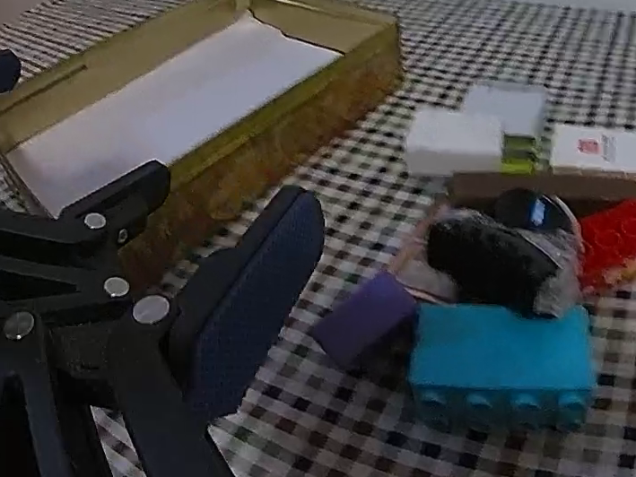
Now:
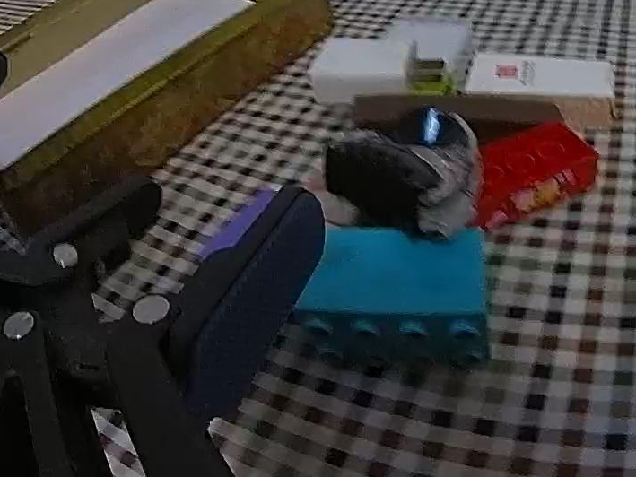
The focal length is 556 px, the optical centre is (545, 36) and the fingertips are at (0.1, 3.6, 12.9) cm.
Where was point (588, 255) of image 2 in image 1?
out of view
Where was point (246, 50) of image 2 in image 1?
[322, 106]
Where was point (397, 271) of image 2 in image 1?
[508, 348]
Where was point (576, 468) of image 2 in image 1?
out of view
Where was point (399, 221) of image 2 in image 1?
[508, 301]
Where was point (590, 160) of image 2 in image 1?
out of view
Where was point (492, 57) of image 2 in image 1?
[573, 130]
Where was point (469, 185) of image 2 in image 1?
[578, 270]
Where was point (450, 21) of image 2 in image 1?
[523, 85]
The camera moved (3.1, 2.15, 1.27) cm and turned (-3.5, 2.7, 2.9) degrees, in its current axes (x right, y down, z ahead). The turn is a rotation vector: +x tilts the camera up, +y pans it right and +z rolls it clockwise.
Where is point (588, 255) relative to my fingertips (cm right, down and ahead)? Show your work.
Match in image 1: out of view, so can't triangulate
Estimated depth ~ 20.2 cm
Right of the camera ~ 1.6 cm
Down from the camera ~ 8.4 cm
From the fingertips = (right, down, depth) - fingertips = (1.6, 8.4, 20.2) - (0.1, 3.6, 12.9) = (1.5, 4.8, 7.3) cm
Between the fingers? no
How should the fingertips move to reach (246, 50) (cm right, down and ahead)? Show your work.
Match in image 1: (322, 106)
Lens distortion: too large to triangulate
Estimated depth ~ 29.4 cm
Right of the camera ~ -17.7 cm
Down from the camera ~ 0.8 cm
From the fingertips = (right, down, depth) - fingertips = (-17.7, 0.8, 29.4) - (0.1, 3.6, 12.9) = (-17.8, -2.8, 16.5) cm
Between the fingers? no
